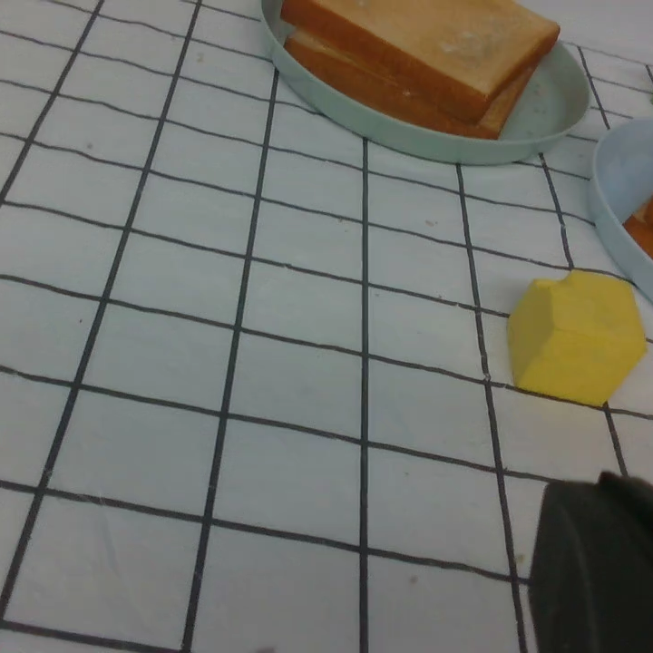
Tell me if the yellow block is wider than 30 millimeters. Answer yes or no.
yes
